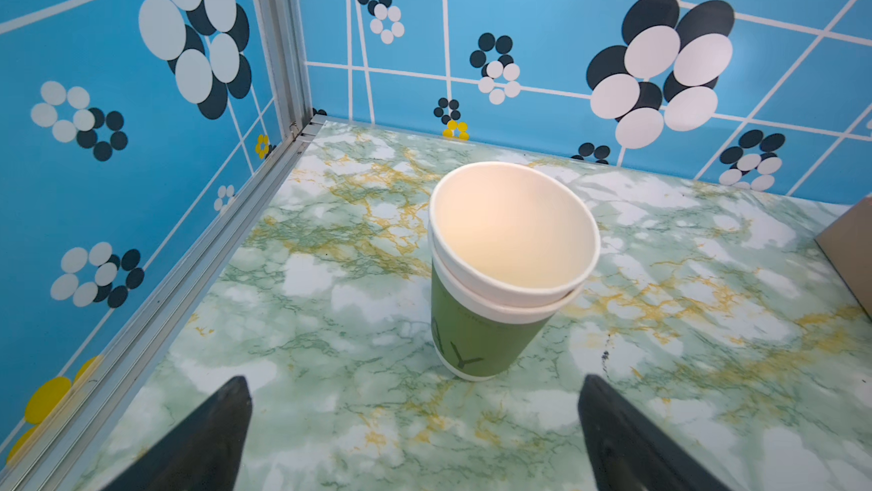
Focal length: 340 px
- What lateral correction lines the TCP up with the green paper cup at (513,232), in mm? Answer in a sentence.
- Relative to the jaws, the side-to-side position of the green paper cup at (513,232) is 69 mm right.
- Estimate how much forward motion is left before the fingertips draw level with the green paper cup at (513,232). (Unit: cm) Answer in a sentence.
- The gripper's remaining advance to be level with the green paper cup at (513,232) is 12.5 cm.
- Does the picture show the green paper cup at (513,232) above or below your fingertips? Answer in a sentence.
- The green paper cup at (513,232) appears above the fingertips in the picture.
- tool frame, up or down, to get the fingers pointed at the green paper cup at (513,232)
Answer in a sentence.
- In the tool frame, pointing straight at the green paper cup at (513,232) requires the gripper to move down.
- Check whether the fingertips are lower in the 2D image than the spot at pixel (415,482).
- No.
